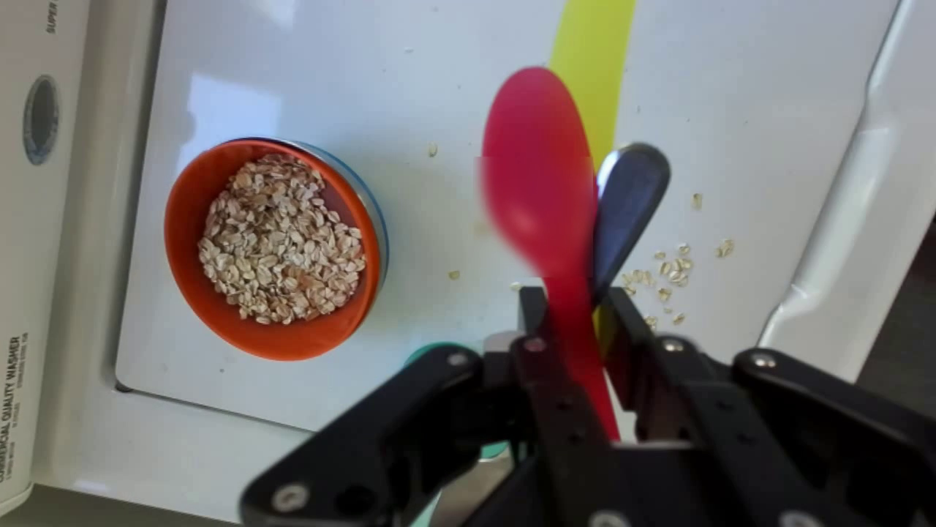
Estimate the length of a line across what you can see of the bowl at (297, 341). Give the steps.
Actual span: about 11.7 cm
Edge pixels: (173, 184), (372, 304)
Span in pixels = sqrt((372 - 173)^2 + (304 - 184)^2) = 232 px
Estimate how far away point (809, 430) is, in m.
0.109
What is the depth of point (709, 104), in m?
0.348
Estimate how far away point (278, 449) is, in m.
0.396
